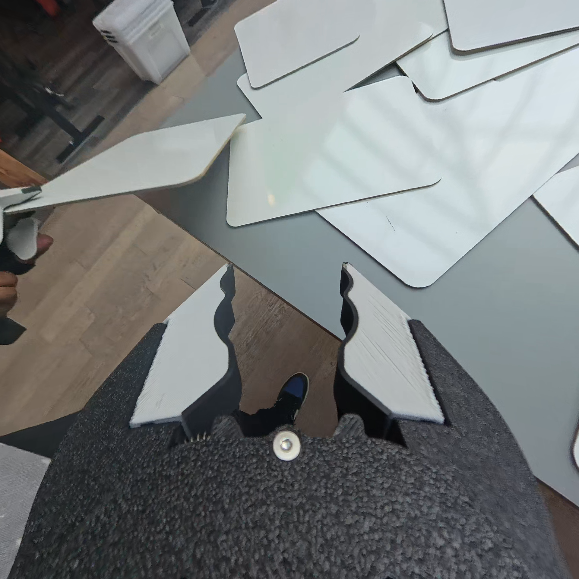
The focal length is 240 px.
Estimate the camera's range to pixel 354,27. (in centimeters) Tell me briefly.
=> 47.9 cm from the camera.
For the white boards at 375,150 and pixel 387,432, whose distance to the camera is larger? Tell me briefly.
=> The white boards at 375,150 is the more distant one.
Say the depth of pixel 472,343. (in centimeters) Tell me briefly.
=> It's roughly 24.9 cm from the lens.
